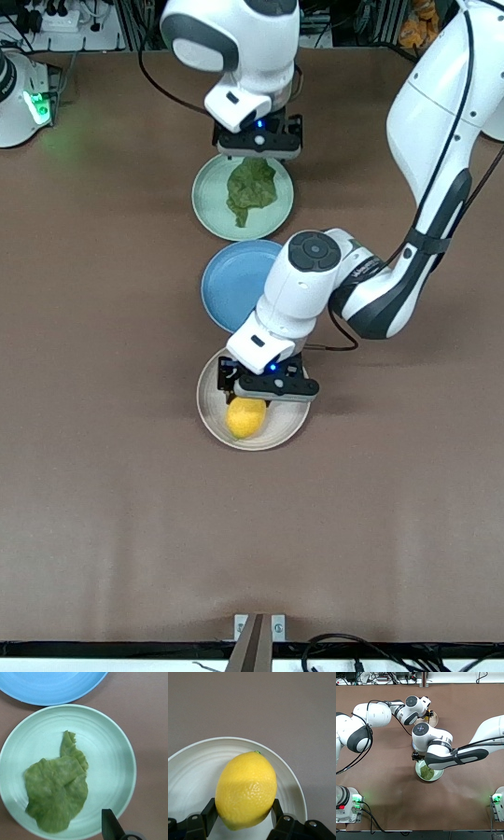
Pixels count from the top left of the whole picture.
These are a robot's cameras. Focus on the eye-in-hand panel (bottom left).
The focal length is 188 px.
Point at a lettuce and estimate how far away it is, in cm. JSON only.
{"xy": [57, 789], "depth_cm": 26.8}
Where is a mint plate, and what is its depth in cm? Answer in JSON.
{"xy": [112, 753], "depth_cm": 27.8}
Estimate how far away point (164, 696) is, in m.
0.286
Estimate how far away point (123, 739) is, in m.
0.266
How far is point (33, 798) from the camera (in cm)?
27.4
